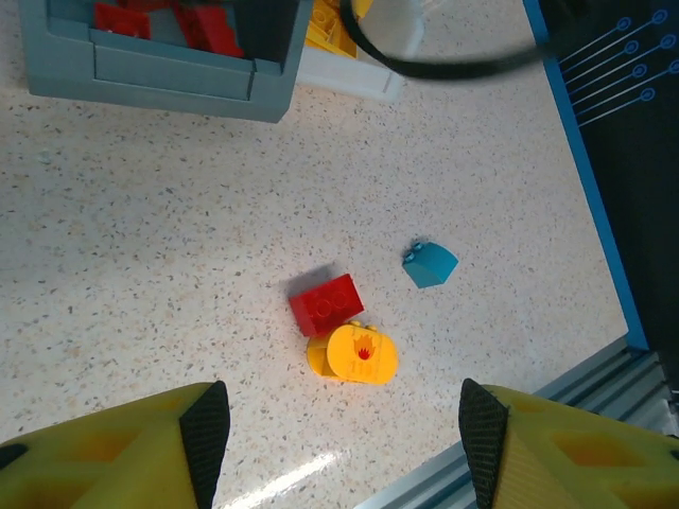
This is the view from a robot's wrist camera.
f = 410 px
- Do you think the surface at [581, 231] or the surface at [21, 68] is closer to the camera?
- The surface at [21, 68]
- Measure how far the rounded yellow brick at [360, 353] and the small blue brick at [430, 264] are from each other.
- Approximately 4 inches
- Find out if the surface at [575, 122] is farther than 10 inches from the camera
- Yes
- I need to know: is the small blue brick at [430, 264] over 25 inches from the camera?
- No
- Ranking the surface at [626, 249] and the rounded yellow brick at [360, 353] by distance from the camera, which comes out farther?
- The surface at [626, 249]
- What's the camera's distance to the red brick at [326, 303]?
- Approximately 12 inches
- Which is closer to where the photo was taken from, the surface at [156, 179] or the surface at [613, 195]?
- The surface at [156, 179]
